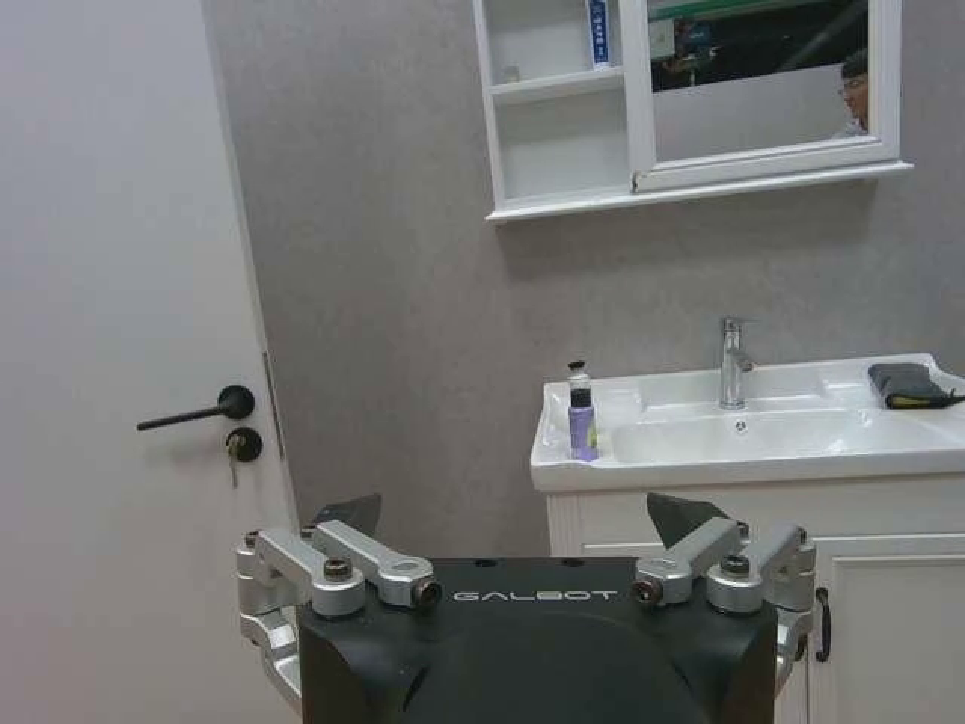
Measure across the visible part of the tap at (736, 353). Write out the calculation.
Physical size ≈ 19.1 cm
Endpoints: (736, 409), (737, 319)
Apparent size = √((737 - 736)² + (409 - 319)²) = 90 px
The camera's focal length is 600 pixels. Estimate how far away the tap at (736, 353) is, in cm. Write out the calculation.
Distance from the camera = focal length × physical size / apparent size = 600 × 19.1 / 90 = 127.3 cm
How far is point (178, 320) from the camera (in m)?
0.845
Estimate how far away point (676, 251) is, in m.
1.261
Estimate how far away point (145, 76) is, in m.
0.786
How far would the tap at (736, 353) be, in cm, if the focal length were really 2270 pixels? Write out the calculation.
Distance from the camera = focal length × physical size / apparent size = 2270 × 19.1 / 90 = 481.7 cm
